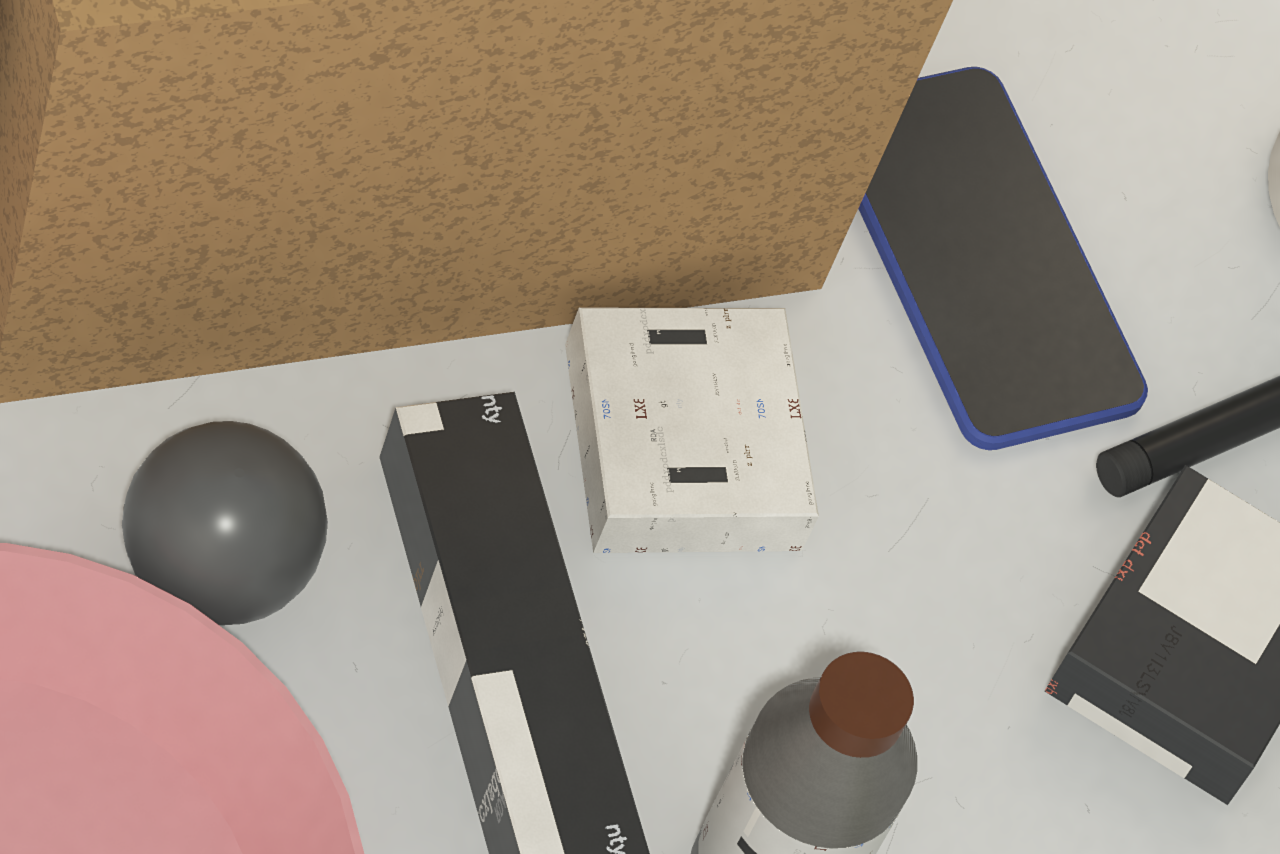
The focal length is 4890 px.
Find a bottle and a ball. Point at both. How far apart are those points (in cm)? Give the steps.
Bottle: at (820, 766), depth ≈ 150.7 cm
Ball: at (226, 521), depth ≈ 156.0 cm
Offset in the image plane ≈ 20.2 cm
Depth offset = 156.0 - 150.7 = 5.3 cm
Distance = √(offset in the image plane² + depth offset²) = √(20.2² + 5.3²) = 20.9 cm
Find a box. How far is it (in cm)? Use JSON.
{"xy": [1188, 640], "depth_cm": 165.2}
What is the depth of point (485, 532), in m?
1.610
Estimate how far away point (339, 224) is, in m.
1.596
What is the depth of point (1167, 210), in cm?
177.9
